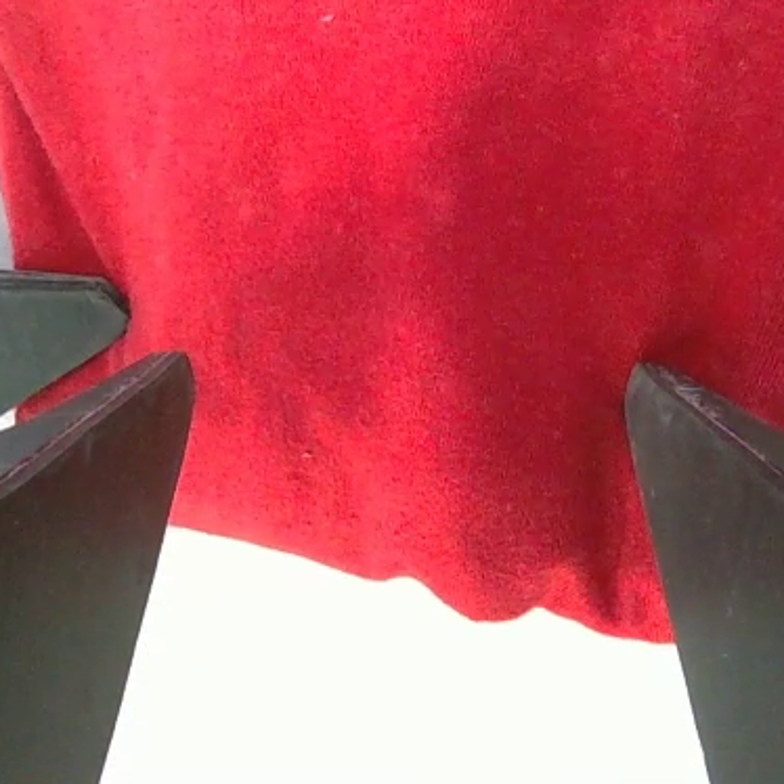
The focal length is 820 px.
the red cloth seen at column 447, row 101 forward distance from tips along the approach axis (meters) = 0.034
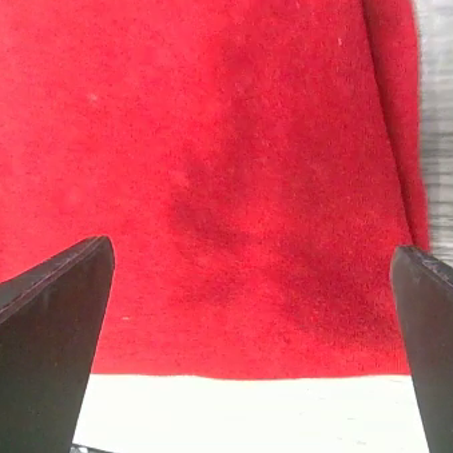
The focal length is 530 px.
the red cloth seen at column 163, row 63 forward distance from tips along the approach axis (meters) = 0.074
